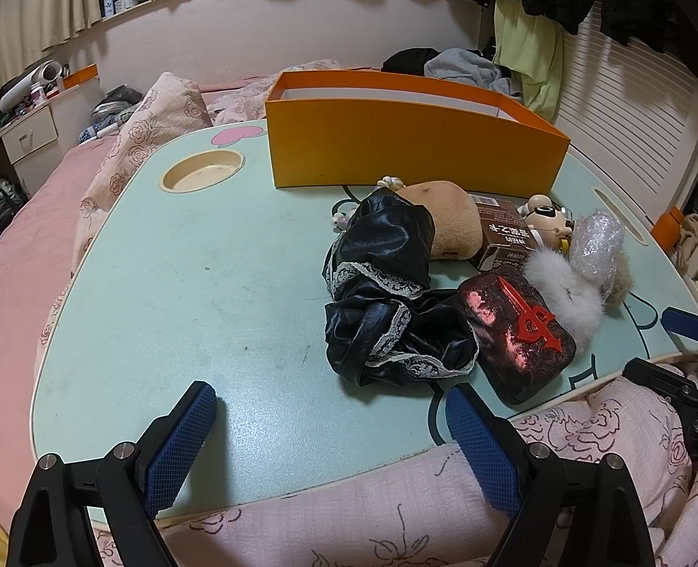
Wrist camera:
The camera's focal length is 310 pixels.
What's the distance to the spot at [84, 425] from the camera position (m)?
about 0.089 metres
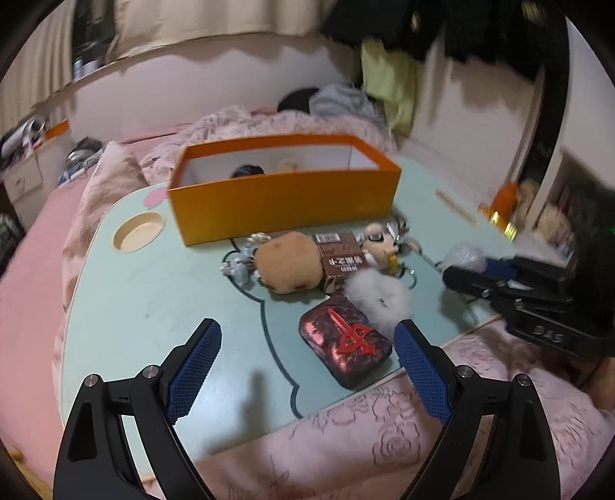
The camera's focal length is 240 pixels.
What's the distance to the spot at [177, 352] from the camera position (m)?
about 0.081 metres
